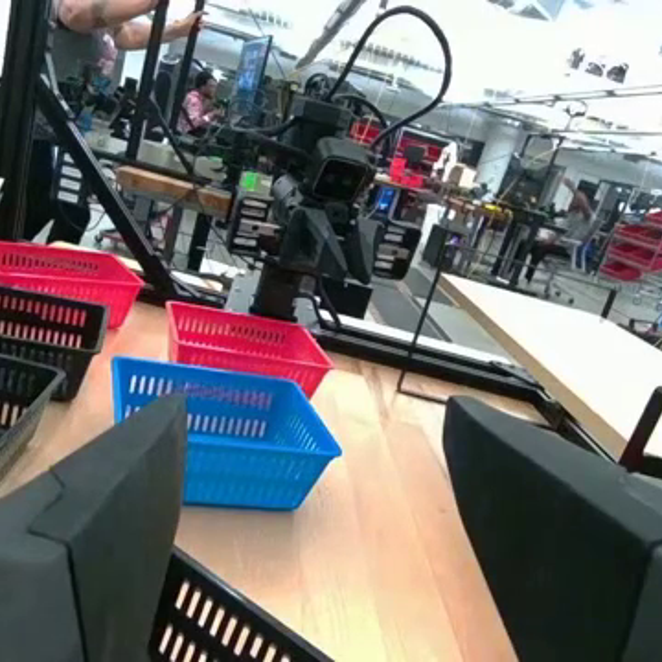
left/right + up/down from the gripper axis to the blue basket at column 263, row 449
Use centimeters. 0.9 cm left; 15.4 cm down.
tcp to the blue basket at column 263, row 449 along the approach axis, how far
Use centimeters. Around 24.6 cm.
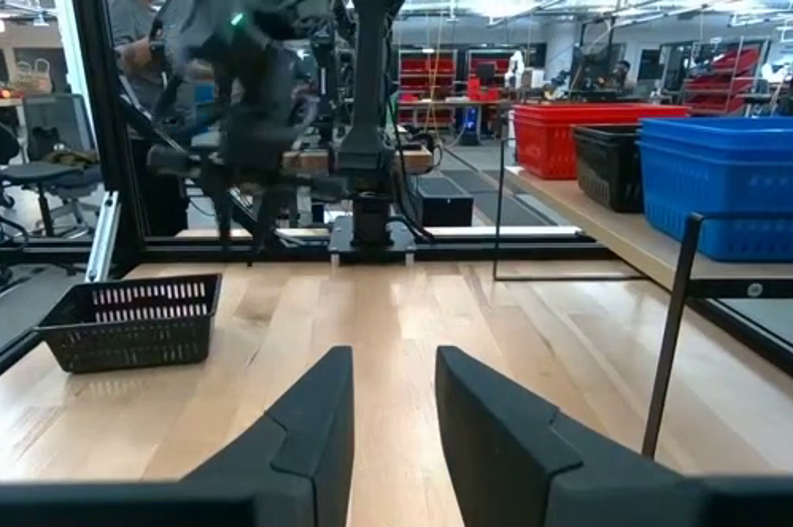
left/right + up/down from the gripper axis to the blue basket at column 776, row 165
Use centimeters. 21.1 cm right; 2.2 cm up.
tcp to the blue basket at column 776, row 165 along the approach axis, how far
Use centimeters. Around 17.8 cm.
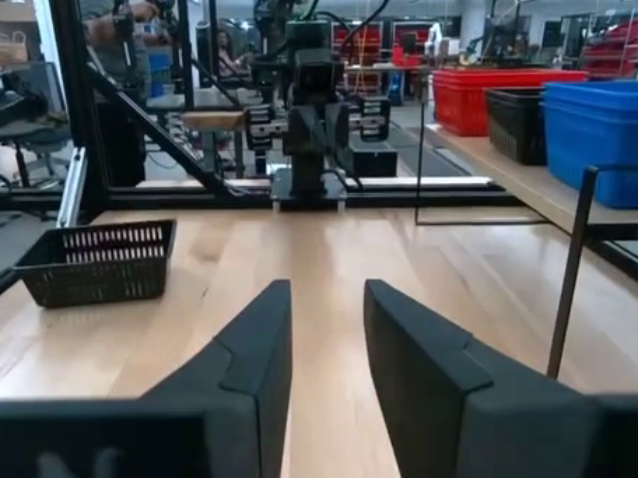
left/right + up/down from the gripper axis to the blue basket at column 617, row 122
Use centimeters. 19.1 cm right; 2.0 cm up.
tcp to the blue basket at column 617, row 122 along the approach axis, how far
Use centimeters. Around 18.8 cm.
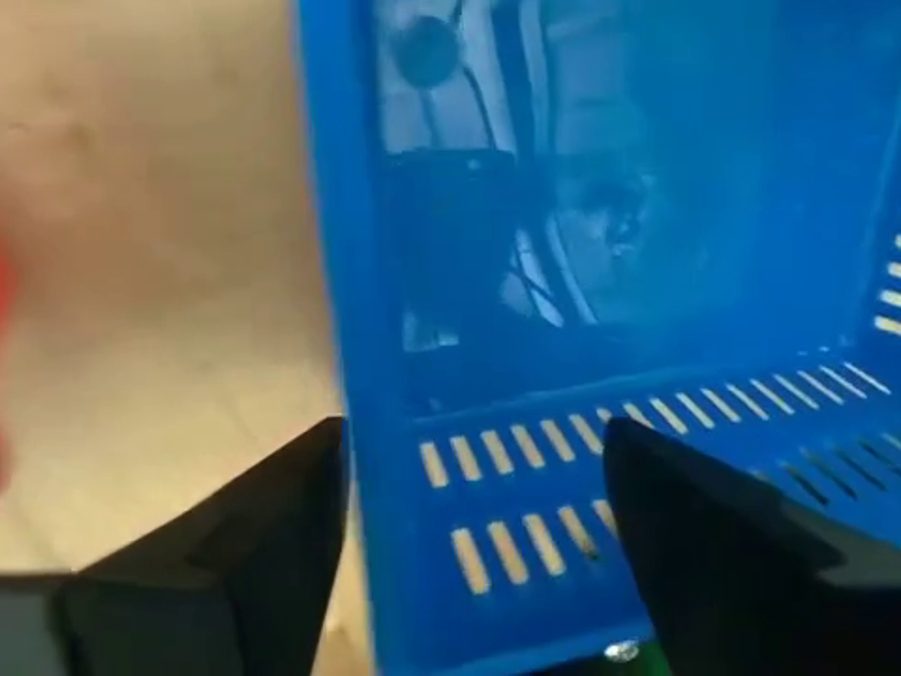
left/right + up/down from the gripper axis to the blue basket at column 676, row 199
Use centimeters. 5.3 cm right; 3.4 cm up.
tcp to the blue basket along the approach axis, how far
Use centimeters. Around 6.6 cm.
